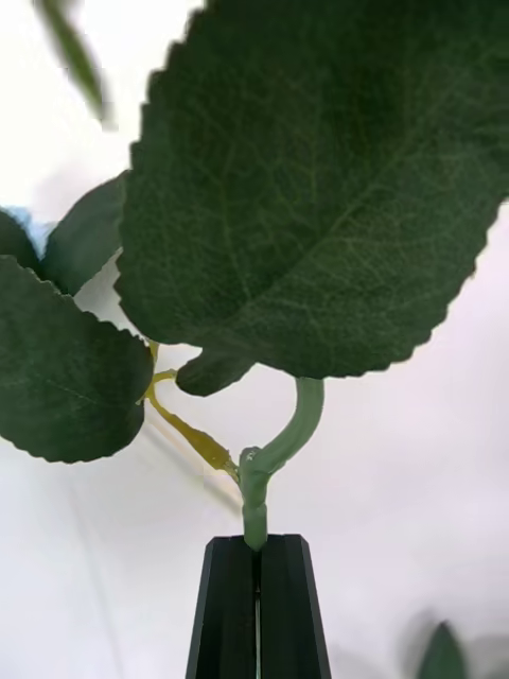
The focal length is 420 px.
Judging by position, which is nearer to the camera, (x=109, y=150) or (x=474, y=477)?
(x=474, y=477)

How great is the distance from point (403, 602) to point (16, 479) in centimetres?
31.3

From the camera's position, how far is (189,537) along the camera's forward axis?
1.034 ft

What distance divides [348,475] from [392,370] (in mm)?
79

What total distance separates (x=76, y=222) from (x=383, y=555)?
1.088ft

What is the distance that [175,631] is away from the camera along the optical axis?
320 mm

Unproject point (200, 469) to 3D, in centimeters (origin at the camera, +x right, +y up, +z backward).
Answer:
(-3.6, -9.6, -31.1)

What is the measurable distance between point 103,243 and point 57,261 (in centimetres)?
4.0

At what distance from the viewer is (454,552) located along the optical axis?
0.911ft

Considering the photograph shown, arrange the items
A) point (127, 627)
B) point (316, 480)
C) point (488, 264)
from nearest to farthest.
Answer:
point (488, 264) < point (316, 480) < point (127, 627)

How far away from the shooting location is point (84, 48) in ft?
1.046

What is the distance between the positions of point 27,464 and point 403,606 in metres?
0.307

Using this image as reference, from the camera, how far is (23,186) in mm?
334

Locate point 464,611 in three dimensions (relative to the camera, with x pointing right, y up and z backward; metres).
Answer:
(0.145, -0.182, -0.278)

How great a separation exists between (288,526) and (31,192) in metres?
0.327

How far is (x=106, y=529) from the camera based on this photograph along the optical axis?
0.329 m

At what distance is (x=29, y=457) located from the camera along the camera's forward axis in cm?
34.2

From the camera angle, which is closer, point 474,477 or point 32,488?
point 474,477

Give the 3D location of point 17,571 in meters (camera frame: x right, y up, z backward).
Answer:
(-0.195, -0.194, -0.348)

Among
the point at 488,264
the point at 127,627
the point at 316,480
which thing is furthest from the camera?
the point at 127,627

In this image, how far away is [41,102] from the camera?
1.074 feet

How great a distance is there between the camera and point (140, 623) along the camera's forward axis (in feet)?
1.071
